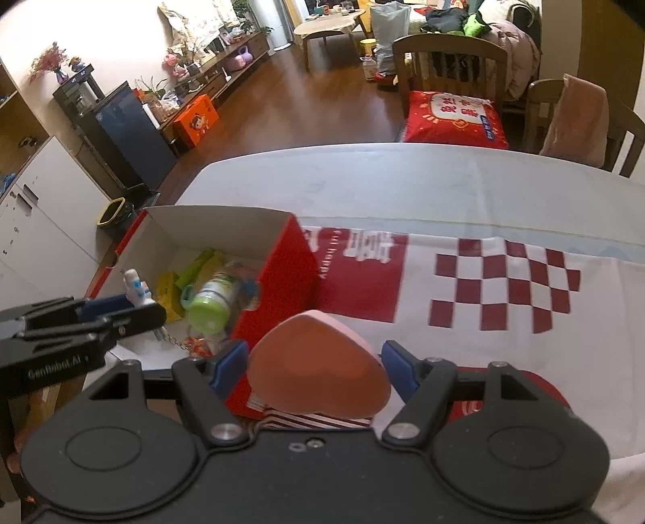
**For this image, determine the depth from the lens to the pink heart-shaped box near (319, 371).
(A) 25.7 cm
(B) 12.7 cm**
(B) 12.7 cm

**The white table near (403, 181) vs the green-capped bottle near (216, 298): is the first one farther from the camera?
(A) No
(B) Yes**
(B) Yes

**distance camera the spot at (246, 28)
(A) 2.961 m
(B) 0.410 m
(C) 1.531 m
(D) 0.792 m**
(A) 2.961 m

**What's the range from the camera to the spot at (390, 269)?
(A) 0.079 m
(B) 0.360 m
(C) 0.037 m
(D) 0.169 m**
(B) 0.360 m

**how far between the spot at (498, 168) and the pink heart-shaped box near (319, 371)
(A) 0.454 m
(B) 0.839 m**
(A) 0.454 m

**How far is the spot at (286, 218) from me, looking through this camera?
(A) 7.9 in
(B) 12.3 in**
(B) 12.3 in

